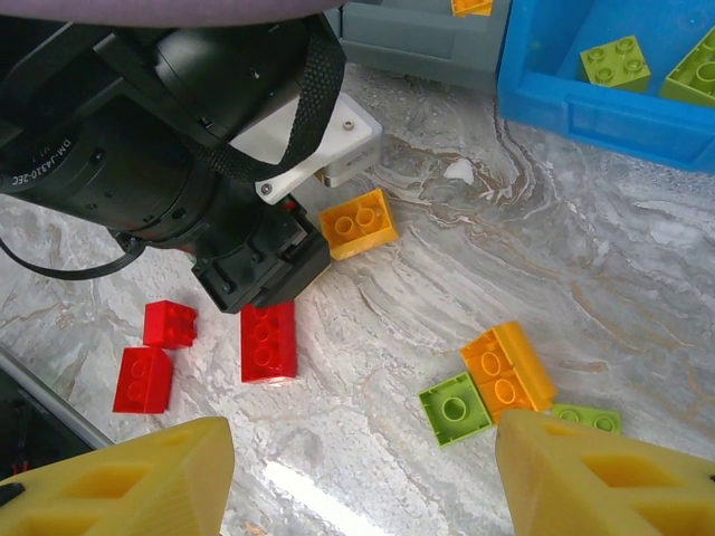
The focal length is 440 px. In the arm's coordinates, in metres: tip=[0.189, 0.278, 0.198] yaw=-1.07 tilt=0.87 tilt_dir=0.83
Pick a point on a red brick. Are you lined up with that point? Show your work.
Red brick: at (268, 341)
Going straight down, the gripper lands at: (471, 433)
Offset right in the picture ~ -0.126 m
Offset up in the picture ~ 0.061 m
Picture right, in the arm's axes = (cos(yaw), sin(yaw)) = (cos(-1.07), sin(-1.07)) = (0.480, -0.877)
Picture up, in the arm's axes = (-sin(yaw), cos(yaw)) = (0.877, 0.480)
Move = offset right * picture right + offset up * picture up = -0.126 * (0.480, -0.877) + 0.061 * (0.877, 0.480) = (-0.007, 0.140) m
New position = tip + move = (0.189, 0.278) + (-0.007, 0.140) = (0.182, 0.418) m
Distance to move = sqrt((-0.007)**2 + 0.140**2) = 0.140 m
Lined up (within 0.02 m)? 0.140 >= 0.02, so no
